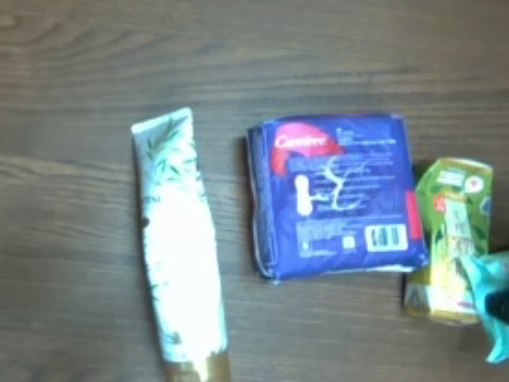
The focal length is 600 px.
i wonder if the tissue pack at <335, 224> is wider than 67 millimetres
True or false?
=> True
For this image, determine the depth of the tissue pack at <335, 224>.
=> 456 millimetres
